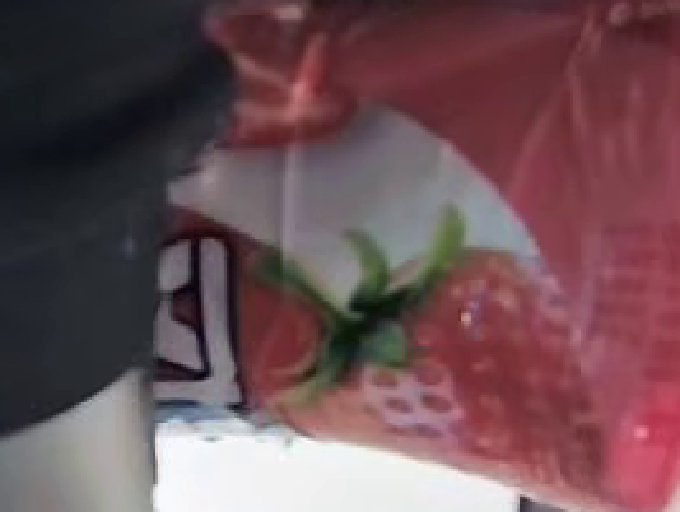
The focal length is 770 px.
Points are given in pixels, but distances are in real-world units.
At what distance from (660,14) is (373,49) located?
0.033m

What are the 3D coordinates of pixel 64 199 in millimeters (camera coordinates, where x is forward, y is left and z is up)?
(59, 21, 4)

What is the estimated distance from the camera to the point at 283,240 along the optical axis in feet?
0.307

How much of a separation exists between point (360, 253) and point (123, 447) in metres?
0.035

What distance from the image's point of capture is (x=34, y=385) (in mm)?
68

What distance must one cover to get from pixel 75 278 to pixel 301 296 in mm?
35

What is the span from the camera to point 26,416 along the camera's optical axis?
7.0 centimetres

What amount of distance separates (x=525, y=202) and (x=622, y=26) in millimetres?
23

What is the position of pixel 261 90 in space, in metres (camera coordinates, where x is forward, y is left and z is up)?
(0.093, 0.010, 0.020)

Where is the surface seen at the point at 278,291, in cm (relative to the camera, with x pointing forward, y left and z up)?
(9.5, 0.8, -0.4)

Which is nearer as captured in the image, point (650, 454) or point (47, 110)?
point (47, 110)

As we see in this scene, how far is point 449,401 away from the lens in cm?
9.5

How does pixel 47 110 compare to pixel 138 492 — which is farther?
pixel 138 492

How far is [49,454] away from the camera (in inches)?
2.79

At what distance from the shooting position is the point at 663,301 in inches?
3.47

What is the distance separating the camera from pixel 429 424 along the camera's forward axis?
9.6cm

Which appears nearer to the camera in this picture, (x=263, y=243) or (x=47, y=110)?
(x=47, y=110)

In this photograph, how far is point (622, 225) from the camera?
0.087 m

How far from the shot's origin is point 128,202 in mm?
64

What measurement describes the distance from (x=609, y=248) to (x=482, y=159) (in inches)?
0.69
